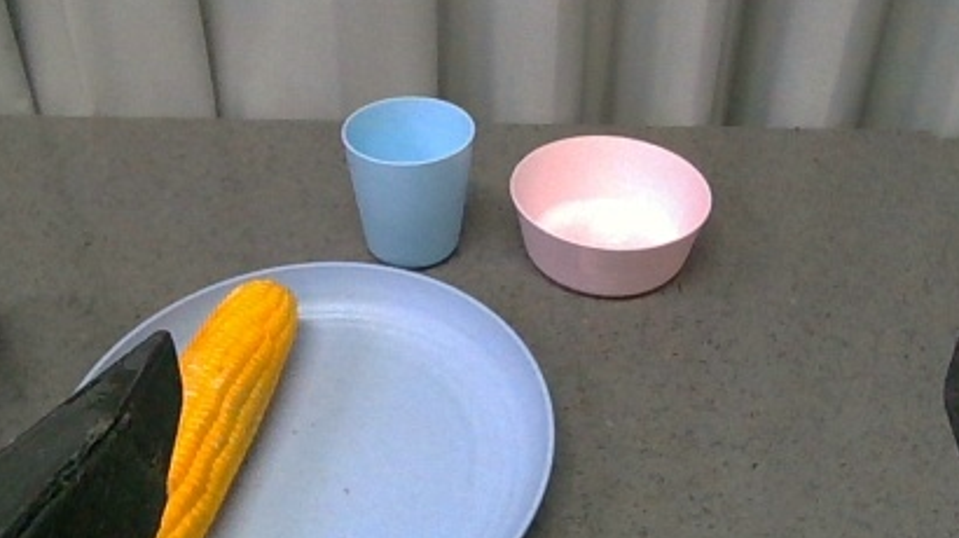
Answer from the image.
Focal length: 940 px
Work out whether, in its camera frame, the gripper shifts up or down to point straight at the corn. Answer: Down
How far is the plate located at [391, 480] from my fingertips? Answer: 34.9 centimetres
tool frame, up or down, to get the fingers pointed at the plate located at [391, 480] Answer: Down
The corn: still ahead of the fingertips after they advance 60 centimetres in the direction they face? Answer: No
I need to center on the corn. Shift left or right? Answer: Left
